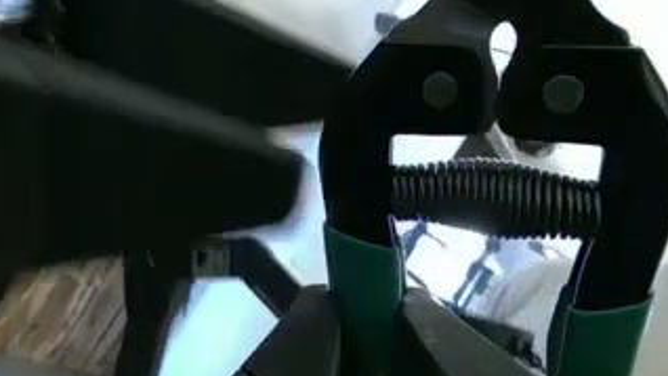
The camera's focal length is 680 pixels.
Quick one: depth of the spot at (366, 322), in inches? about 3.9 inches
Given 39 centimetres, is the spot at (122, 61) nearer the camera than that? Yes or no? yes
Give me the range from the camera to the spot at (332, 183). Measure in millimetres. about 101 millimetres
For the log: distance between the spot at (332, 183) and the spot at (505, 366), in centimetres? about 3.7 centimetres
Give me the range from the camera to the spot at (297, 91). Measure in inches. about 6.6 inches
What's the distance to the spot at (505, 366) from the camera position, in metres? about 0.077 metres
